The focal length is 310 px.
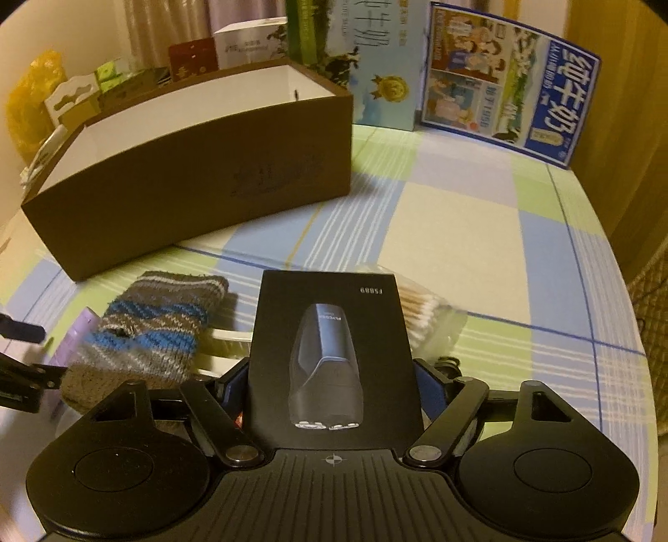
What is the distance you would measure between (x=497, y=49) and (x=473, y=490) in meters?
0.526

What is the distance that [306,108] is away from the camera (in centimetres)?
24.0

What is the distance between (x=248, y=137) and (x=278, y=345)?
0.196 m

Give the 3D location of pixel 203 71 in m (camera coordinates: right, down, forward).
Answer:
(-0.237, -0.399, 0.436)

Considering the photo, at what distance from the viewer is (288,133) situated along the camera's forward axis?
0.253 metres

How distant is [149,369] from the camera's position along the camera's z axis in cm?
14.9

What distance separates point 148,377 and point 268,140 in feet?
0.703

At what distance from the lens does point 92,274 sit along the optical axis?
0.271 metres

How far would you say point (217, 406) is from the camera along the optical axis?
0.077 meters

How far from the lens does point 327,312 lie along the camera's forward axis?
143mm

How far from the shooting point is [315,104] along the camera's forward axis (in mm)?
240

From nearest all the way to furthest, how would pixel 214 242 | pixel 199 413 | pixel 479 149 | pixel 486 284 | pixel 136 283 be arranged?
pixel 199 413, pixel 136 283, pixel 486 284, pixel 214 242, pixel 479 149

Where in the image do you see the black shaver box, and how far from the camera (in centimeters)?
(330, 346), 13.2 centimeters

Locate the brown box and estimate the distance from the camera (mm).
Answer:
[188, 196], 261 mm

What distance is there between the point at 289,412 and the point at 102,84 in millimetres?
1599

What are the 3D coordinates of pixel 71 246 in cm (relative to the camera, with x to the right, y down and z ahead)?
(-26.7, -4.3, 23.3)

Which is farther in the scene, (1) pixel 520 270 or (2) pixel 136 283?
(1) pixel 520 270

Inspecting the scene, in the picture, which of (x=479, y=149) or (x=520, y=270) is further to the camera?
(x=479, y=149)

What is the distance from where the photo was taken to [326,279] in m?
0.160
